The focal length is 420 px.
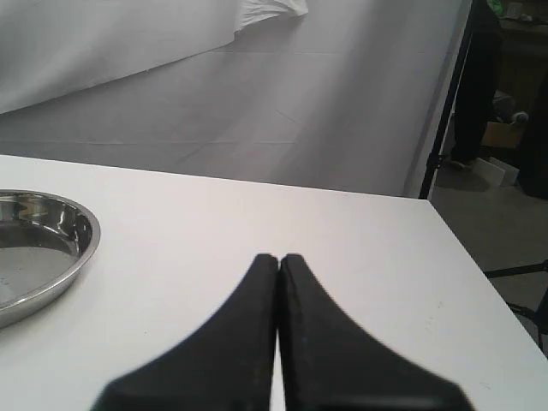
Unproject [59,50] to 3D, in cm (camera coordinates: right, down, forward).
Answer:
(-50.9, -33.1, 101.6)

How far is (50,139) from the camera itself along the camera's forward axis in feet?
3.770

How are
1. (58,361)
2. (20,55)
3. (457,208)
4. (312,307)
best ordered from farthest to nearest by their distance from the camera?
(457,208), (20,55), (58,361), (312,307)

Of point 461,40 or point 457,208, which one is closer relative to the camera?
point 461,40

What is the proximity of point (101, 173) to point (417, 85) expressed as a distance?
2.662ft

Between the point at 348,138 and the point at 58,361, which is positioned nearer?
the point at 58,361

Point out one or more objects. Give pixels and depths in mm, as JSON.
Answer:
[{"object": "dark stand", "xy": [449, 102], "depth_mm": 1080}, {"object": "plate", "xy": [38, 248], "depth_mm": 480}]

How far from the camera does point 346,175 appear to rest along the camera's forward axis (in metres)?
1.224

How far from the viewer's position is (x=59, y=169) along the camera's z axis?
67.4 cm

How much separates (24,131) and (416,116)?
3.422ft

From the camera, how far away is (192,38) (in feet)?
3.471

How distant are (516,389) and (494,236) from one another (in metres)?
2.024

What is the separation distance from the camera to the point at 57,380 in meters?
0.330

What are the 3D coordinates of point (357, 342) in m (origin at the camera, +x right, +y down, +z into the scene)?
(0.014, 0.026, 0.072)

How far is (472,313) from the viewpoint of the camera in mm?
476

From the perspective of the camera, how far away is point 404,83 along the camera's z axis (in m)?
1.099

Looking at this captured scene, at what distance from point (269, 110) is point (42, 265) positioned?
0.809 m

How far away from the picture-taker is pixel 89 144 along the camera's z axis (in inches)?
46.18
